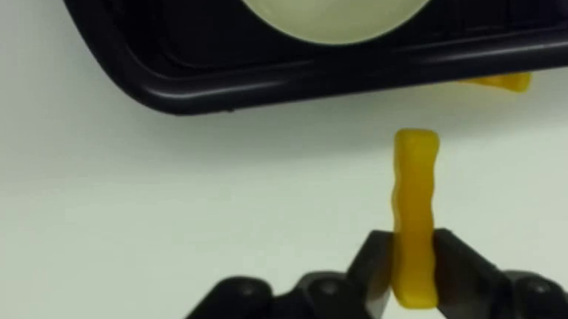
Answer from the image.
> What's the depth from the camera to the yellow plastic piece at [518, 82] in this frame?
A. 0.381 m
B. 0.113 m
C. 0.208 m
C
